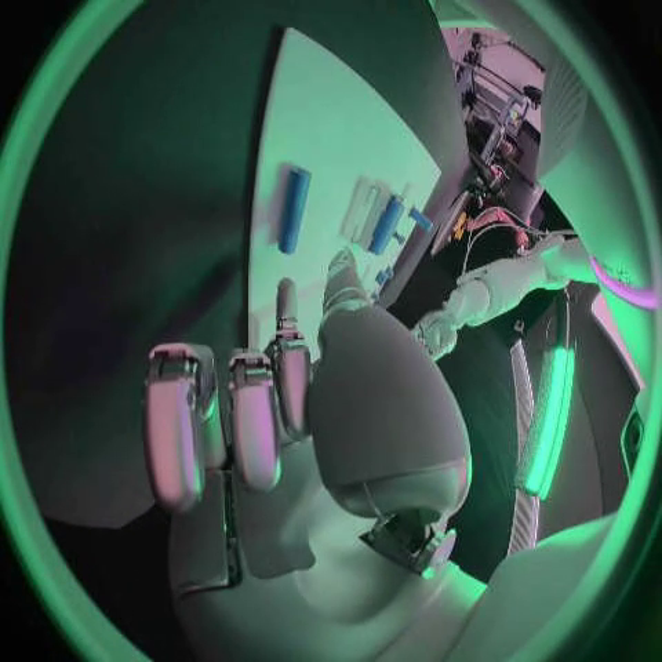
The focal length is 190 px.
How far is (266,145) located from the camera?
0.08 meters

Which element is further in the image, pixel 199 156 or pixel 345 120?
pixel 345 120

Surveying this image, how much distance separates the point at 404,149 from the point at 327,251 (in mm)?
142

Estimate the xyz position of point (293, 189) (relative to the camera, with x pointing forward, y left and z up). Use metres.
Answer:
(0.103, 0.022, 0.070)

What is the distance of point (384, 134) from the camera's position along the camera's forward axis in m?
0.14

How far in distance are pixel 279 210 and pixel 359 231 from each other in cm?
10.2

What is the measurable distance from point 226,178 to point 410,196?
0.912 feet

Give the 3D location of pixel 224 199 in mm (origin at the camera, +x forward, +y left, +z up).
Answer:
(88, 60, 60)

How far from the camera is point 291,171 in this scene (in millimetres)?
98

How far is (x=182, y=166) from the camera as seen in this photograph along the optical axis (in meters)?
0.06

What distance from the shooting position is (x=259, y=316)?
17.2 cm

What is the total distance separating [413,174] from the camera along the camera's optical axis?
221 millimetres

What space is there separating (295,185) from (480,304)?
46.9cm

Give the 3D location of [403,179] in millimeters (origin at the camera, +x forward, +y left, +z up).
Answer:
(213, -104, 164)

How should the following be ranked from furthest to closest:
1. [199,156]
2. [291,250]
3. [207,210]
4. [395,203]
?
[395,203], [291,250], [207,210], [199,156]

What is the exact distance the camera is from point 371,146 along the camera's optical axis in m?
0.14

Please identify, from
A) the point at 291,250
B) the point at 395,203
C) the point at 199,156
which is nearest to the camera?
the point at 199,156

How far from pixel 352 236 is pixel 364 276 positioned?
13.2 centimetres

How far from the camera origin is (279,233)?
132 millimetres

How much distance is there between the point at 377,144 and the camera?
5.52 inches

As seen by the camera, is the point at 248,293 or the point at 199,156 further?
the point at 248,293

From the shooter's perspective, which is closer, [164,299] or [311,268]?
[164,299]

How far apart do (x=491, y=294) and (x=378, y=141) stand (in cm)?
42.5
